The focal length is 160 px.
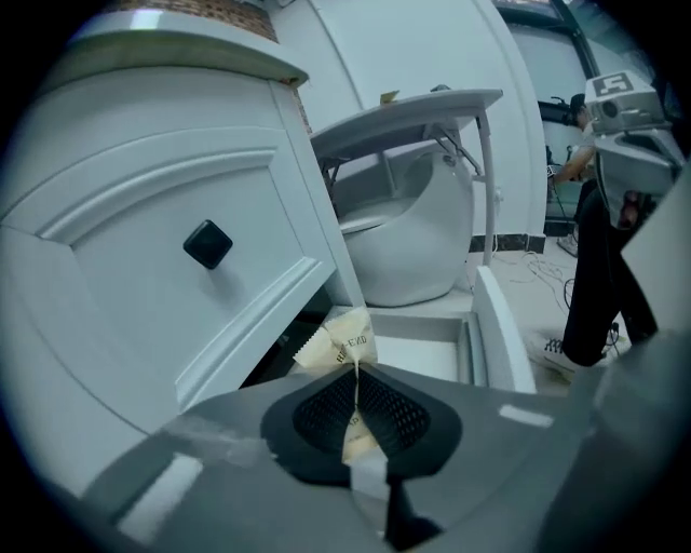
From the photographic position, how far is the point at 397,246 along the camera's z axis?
0.540 m

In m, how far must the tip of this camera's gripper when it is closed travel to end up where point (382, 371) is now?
0.024

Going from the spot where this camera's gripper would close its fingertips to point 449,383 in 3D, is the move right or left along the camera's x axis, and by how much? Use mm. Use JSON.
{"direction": "right", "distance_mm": 42}

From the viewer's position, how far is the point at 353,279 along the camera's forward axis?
0.320 meters

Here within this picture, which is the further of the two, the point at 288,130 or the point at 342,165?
the point at 342,165

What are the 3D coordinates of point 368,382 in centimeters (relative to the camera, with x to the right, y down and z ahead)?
(1.3, 6.4, 8.9)

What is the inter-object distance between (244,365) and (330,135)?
567 millimetres

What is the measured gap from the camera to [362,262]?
24.15 inches

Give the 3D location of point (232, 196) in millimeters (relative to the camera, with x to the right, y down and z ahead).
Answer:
(-106, -75, 122)

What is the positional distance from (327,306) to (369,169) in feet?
2.931

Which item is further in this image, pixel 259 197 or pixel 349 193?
pixel 349 193

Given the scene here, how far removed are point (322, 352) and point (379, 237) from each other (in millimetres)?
483

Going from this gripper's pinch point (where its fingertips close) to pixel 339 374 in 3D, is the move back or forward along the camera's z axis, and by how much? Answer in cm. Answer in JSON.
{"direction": "back", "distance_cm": 2.2}

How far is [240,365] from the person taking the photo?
0.120 m

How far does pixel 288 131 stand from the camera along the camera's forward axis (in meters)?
0.166

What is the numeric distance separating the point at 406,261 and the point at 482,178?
15.43 inches

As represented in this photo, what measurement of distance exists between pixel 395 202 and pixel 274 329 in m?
0.586

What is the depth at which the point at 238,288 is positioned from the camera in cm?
13.2

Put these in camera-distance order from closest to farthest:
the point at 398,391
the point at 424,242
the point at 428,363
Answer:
the point at 398,391
the point at 428,363
the point at 424,242

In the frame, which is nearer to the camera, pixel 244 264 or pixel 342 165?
pixel 244 264

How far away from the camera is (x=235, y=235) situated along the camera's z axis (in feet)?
0.423

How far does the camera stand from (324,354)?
11.4 centimetres

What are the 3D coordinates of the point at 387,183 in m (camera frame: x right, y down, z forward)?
(0.230, -0.561, 0.870)

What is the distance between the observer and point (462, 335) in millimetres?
188

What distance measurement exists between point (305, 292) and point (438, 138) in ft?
2.702

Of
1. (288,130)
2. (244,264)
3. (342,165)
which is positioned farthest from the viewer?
(342,165)

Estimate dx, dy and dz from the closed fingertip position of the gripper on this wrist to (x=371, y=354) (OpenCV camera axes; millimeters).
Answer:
(10, 5, 6)
